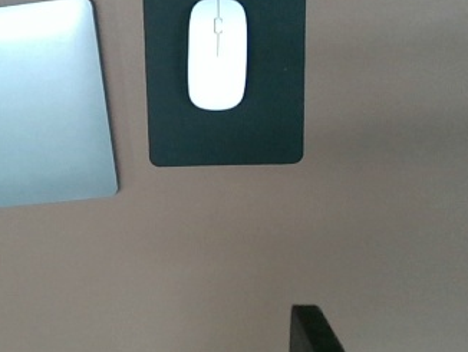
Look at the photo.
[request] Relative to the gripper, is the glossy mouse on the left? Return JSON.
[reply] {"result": false}
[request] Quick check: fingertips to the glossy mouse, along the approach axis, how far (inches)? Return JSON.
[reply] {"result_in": 15.6}
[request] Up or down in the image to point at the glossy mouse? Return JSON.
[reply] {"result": "up"}
